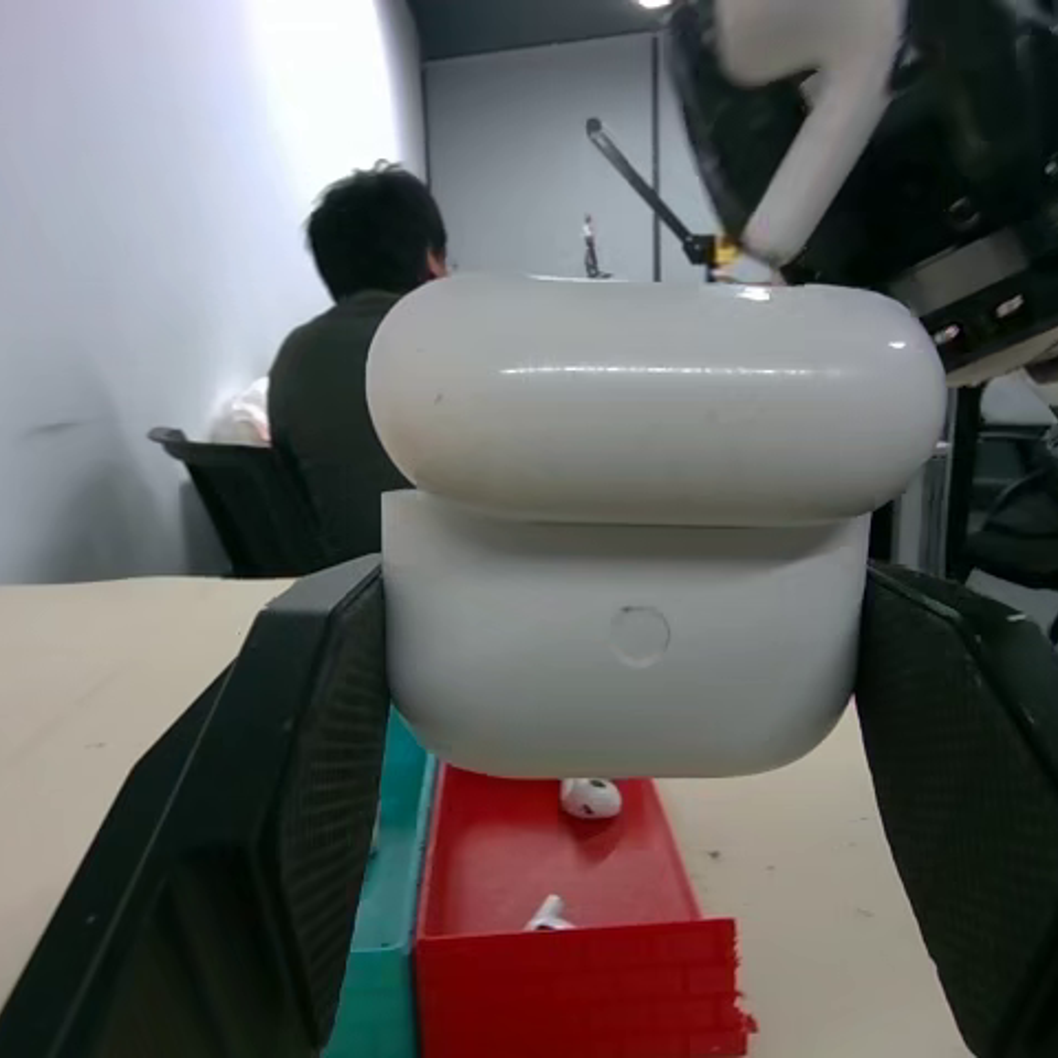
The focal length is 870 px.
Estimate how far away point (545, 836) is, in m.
0.313
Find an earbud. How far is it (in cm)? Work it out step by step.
Location: (589, 799)
Endpoints: (560, 799), (620, 799)
Span in pixels = 620 - 560 = 60 px
Real span ≈ 2.2 cm
Depth = focal length × real span / span in pixels = 870 × 2.2 / 60 = 31.9 cm
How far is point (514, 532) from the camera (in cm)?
8.6
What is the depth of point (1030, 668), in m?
0.071
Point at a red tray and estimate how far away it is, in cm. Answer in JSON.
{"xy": [638, 981], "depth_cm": 19.7}
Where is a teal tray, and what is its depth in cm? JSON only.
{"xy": [373, 1026], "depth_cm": 19.8}
